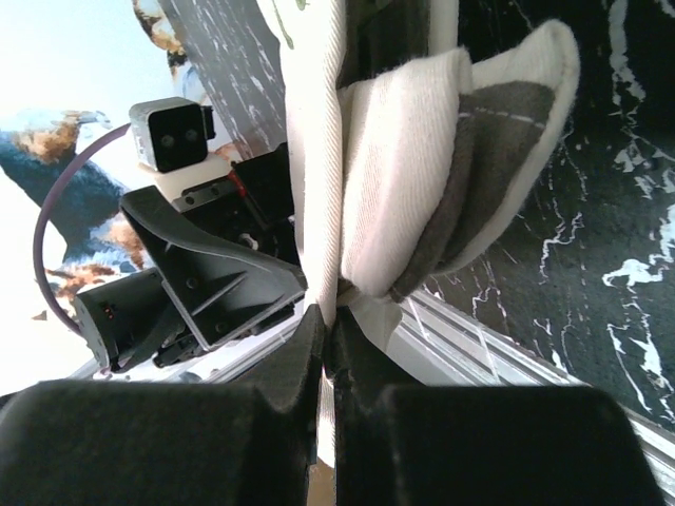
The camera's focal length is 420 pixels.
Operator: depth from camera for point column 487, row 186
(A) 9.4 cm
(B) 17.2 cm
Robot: A
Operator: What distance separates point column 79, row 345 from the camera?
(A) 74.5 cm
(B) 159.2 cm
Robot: A
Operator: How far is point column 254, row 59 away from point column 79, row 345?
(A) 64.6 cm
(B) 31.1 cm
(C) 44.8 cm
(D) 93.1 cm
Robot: A
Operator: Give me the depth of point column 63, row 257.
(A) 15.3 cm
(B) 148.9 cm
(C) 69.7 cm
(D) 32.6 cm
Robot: C
